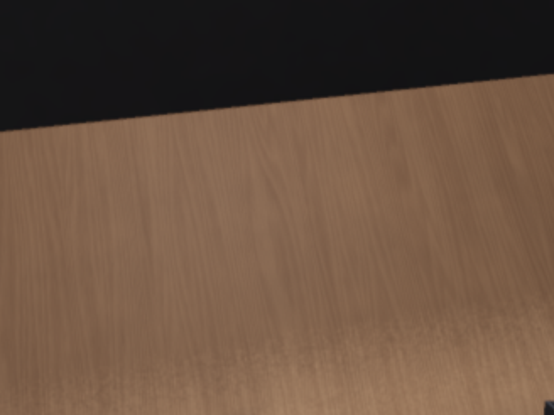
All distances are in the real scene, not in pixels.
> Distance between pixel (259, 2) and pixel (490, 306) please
Approximately 0.405 m
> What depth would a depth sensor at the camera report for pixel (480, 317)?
Approximately 0.344 m
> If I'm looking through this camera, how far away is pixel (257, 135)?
Approximately 0.361 m
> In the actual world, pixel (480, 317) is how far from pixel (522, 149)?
Approximately 0.123 m
